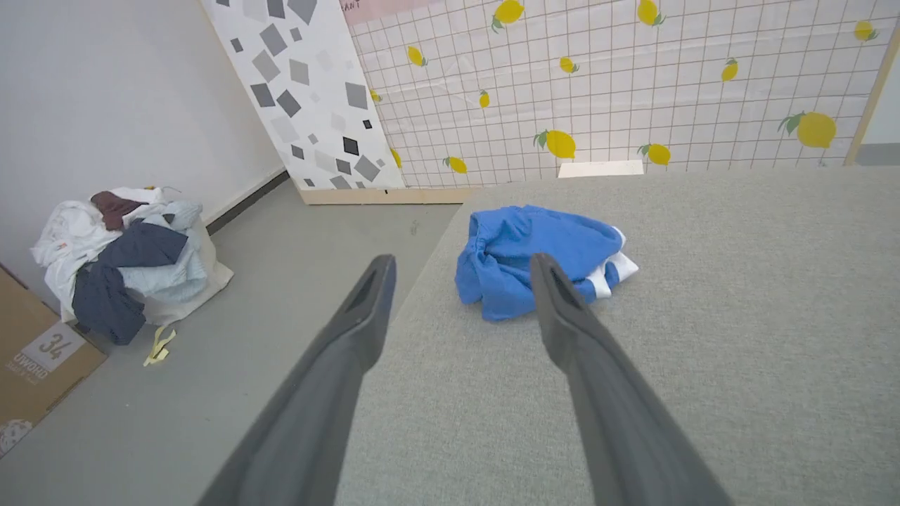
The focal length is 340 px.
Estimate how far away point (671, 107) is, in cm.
83.0
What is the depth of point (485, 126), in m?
1.025
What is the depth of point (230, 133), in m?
1.618
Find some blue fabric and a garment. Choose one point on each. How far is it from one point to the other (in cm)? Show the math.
Blue fabric: at (514, 232), depth ≈ 32.8 cm
Garment: at (148, 247), depth ≈ 93.6 cm
Difference across the image ≈ 91.0 cm
Depth difference = 93.6 - 32.8 = 60.8 cm
Total distance = √(difference across the image² + depth difference²) = √(91.0² + 60.8²) = 109.4 cm
